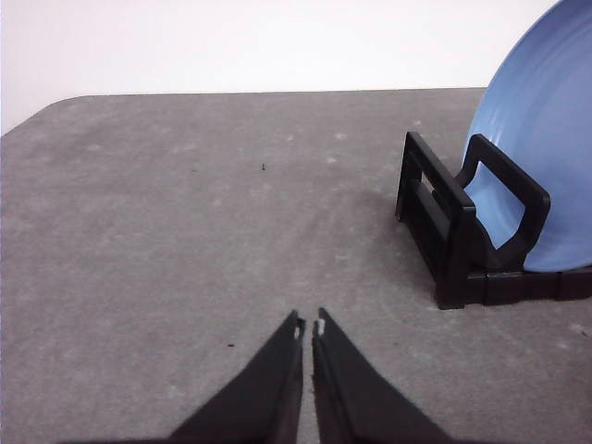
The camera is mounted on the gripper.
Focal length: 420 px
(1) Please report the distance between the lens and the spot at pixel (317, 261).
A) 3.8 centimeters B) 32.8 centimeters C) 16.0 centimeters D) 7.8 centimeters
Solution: B
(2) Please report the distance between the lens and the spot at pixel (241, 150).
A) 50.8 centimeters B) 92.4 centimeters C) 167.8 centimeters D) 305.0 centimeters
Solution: A
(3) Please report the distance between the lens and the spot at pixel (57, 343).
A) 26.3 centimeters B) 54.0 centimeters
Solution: A
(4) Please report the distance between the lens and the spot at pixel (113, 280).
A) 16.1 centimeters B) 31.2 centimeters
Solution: B
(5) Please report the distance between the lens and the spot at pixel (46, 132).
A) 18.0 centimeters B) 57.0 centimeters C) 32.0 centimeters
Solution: B
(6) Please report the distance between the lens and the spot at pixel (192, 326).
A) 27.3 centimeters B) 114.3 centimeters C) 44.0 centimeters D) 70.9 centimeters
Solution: A
